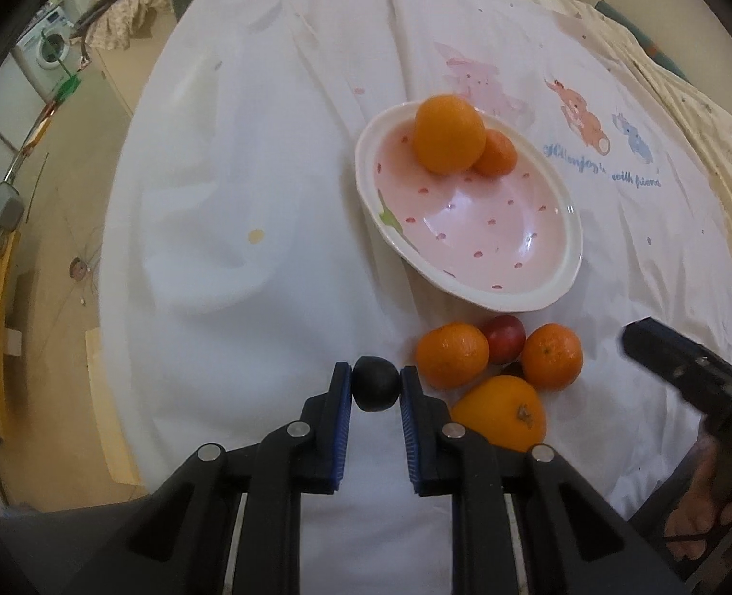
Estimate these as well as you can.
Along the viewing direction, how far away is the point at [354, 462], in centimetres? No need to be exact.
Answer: Its depth is about 15 centimetres.
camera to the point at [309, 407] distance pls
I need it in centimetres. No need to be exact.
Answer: Approximately 9 centimetres.
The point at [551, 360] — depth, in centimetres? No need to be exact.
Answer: It's about 15 centimetres away.
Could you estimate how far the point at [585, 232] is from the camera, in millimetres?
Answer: Estimated at 220 millimetres.
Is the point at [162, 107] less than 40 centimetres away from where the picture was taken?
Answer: Yes.
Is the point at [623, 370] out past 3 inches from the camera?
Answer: Yes.
